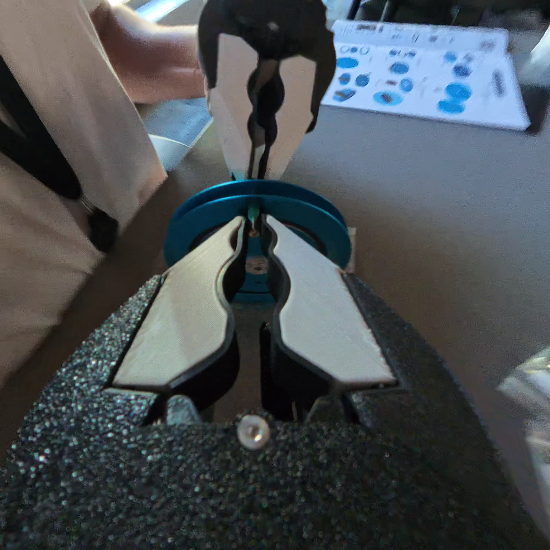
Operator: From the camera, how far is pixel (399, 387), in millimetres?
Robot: 67 mm
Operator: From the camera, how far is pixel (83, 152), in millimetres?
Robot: 212 mm
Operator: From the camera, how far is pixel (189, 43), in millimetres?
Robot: 257 mm
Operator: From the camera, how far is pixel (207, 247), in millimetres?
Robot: 107 mm
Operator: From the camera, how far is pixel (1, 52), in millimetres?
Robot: 146 mm
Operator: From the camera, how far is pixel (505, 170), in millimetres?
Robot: 322 mm
